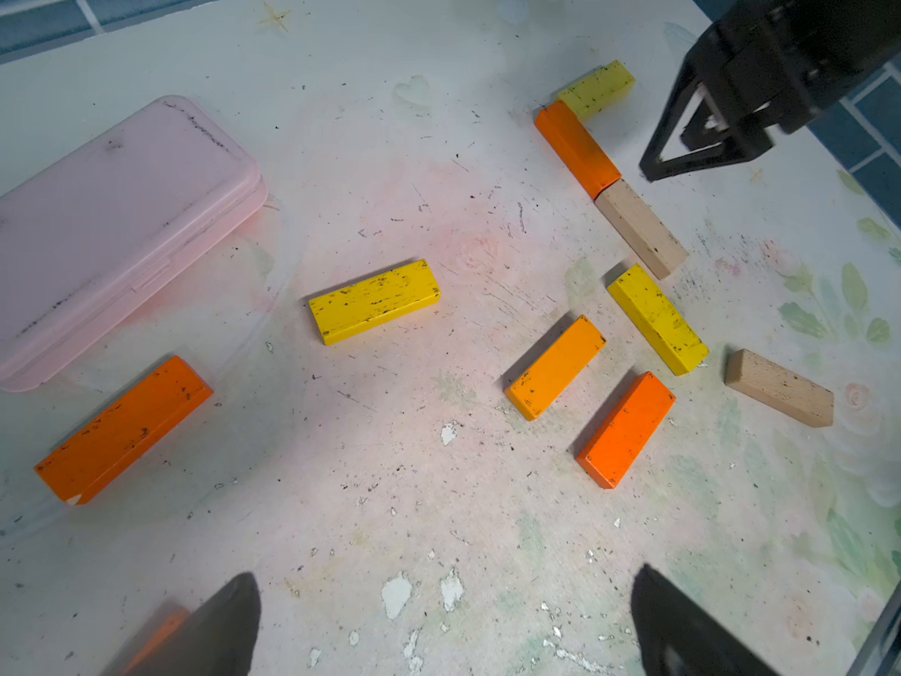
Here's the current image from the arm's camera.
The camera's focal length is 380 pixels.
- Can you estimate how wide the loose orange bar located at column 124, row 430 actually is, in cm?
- around 3 cm
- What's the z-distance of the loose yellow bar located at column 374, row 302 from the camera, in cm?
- around 27 cm
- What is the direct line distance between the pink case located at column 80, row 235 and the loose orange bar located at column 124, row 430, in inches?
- around 4 in
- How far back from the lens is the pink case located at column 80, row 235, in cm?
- around 23 cm
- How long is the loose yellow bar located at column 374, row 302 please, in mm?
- around 89 mm
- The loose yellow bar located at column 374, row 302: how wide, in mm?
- around 35 mm
